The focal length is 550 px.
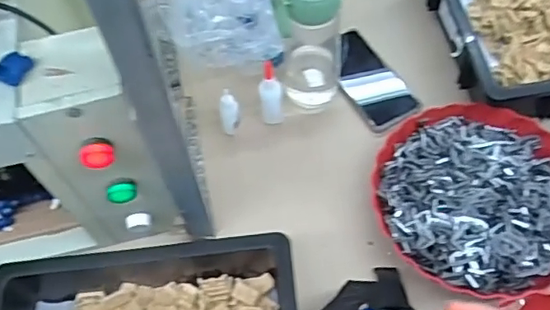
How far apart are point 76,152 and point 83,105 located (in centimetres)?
5.9

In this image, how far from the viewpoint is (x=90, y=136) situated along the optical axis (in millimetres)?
477

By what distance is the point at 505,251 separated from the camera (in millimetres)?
590

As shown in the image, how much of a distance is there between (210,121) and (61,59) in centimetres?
31.6

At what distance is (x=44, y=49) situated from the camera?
0.47 meters

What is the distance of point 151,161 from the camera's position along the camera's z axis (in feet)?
1.71

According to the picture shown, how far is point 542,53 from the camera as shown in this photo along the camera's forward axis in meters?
0.75

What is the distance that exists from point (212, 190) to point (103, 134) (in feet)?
0.83

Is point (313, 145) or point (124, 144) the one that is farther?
point (313, 145)

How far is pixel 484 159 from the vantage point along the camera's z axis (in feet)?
2.12

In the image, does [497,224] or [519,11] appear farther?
[519,11]

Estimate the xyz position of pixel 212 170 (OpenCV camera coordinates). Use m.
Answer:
(-0.084, 0.020, 0.729)

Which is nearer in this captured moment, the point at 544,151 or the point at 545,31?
the point at 544,151

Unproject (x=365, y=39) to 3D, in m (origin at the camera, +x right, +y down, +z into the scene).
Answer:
(0.138, -0.175, 0.826)

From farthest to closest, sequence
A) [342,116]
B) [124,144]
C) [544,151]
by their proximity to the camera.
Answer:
[342,116] > [544,151] > [124,144]

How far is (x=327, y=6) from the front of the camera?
62.4 cm

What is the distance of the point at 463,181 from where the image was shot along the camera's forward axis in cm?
62.5

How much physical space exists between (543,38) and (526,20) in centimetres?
4.1

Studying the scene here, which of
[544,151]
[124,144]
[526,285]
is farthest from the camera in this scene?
[544,151]

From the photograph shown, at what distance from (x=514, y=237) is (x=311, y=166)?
267 mm

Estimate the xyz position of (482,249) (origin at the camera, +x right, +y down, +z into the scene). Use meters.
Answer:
(0.224, 0.102, 0.590)

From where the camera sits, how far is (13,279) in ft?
1.89

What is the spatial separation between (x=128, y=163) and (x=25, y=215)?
247mm
